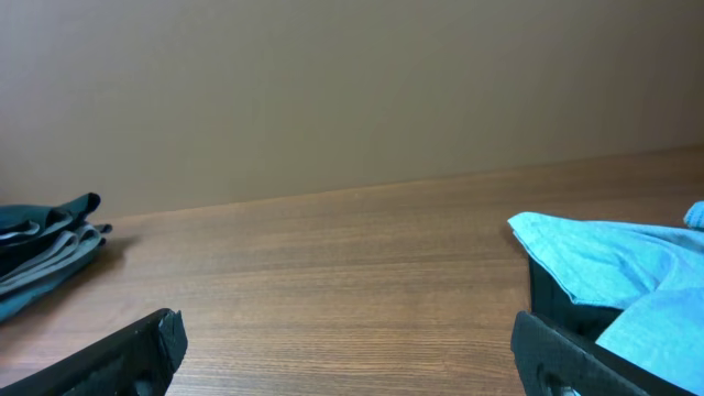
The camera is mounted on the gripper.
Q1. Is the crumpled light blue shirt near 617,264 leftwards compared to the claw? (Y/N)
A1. N

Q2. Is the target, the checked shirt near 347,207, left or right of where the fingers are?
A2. I can't tell, because I don't see any checked shirt.

